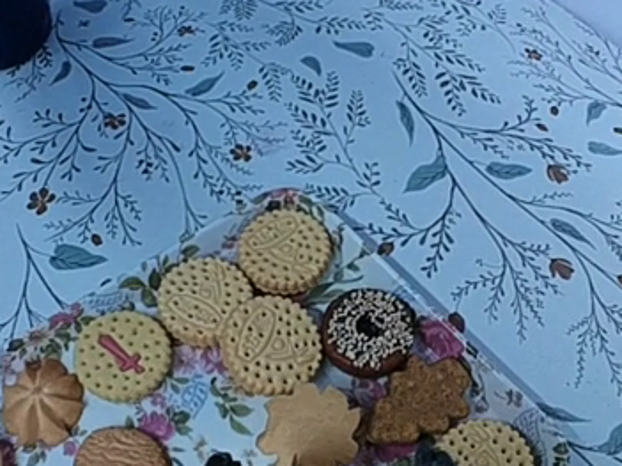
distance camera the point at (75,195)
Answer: about 13.4 inches
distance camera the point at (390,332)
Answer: about 10.9 inches
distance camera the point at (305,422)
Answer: about 10.0 inches
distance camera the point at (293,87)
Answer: about 15.9 inches
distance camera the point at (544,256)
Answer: about 12.9 inches
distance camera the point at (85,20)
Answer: about 17.5 inches
